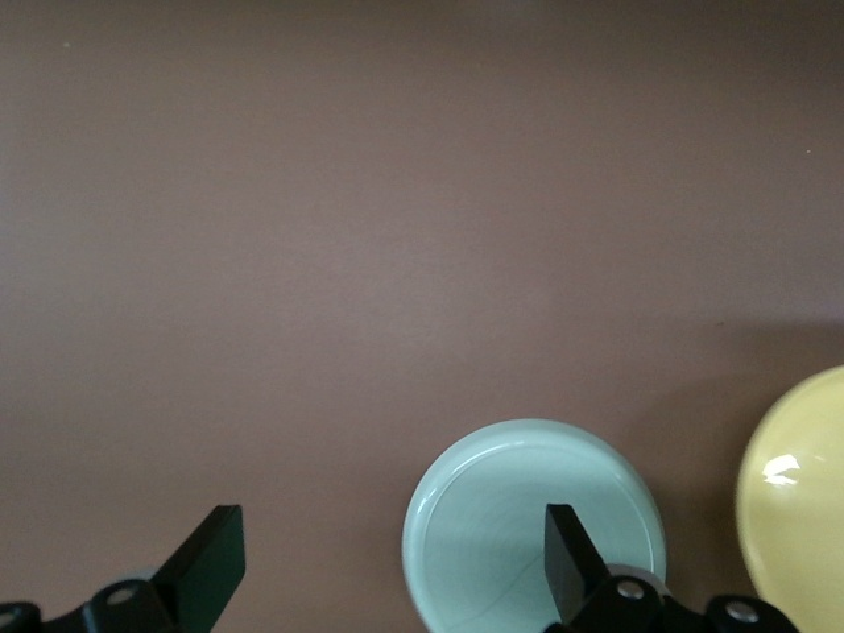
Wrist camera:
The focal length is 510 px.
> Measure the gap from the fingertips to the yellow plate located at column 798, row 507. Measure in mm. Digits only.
280
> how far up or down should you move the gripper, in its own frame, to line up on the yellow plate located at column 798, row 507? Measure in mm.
62 down
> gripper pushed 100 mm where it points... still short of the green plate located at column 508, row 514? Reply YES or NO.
YES
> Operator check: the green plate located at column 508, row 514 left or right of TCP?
right
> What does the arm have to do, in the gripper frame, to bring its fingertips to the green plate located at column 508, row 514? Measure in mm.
64 right, 78 down, 163 forward
